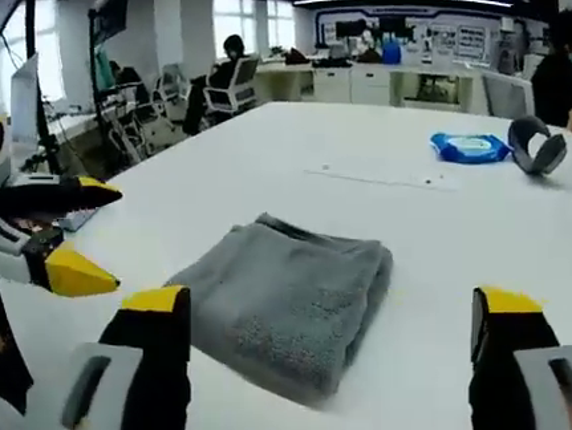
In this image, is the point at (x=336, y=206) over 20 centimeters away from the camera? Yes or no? yes
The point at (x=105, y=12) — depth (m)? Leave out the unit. 1.165
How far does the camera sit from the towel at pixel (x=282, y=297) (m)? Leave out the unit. 0.253
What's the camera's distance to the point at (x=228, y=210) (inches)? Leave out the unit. 17.7
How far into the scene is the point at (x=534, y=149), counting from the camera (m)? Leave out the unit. 0.520
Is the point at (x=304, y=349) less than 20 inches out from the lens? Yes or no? yes
